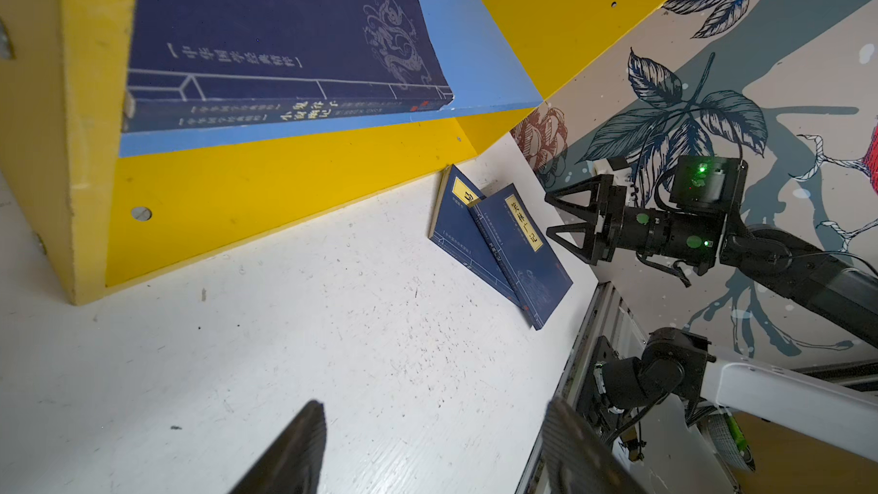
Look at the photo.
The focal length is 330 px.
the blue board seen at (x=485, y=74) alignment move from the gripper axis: 2.4 inches right, then 2.6 inches up.
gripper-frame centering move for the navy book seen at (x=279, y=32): 2.5 inches left, then 3.7 inches up.
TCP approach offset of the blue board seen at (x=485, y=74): 13.0 inches.
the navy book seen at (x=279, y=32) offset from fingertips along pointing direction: 3.8 inches.
